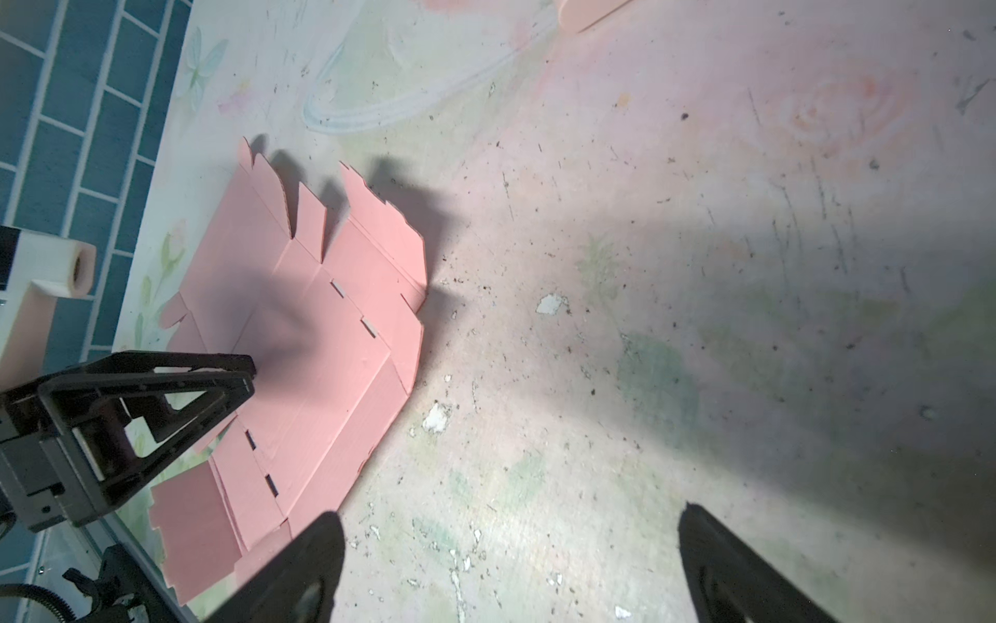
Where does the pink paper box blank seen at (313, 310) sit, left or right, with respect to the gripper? left
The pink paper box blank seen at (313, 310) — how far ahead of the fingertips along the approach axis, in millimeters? 191
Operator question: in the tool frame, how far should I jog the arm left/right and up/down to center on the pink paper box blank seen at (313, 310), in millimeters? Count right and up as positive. (-149, -26)
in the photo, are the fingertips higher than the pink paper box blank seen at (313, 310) no
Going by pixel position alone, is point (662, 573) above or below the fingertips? below
